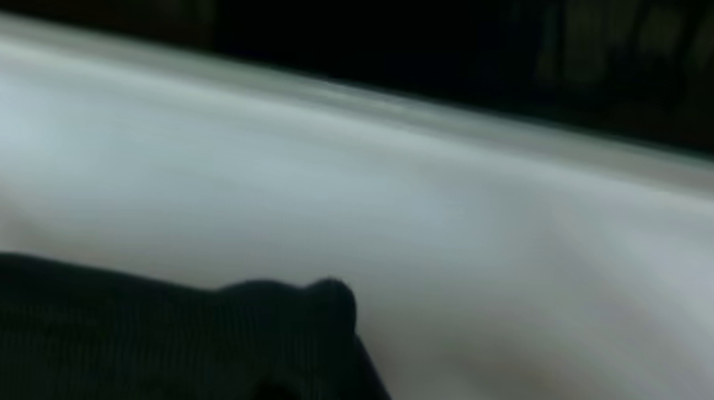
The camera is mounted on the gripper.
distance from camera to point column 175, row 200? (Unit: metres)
0.511 m.
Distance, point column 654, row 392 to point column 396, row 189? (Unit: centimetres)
27.0 cm.
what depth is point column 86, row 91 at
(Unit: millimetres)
463 mm.
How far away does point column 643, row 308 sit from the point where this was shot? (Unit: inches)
17.2 in.
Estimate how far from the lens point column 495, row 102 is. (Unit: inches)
16.7 in.
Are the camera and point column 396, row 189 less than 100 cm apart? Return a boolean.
True
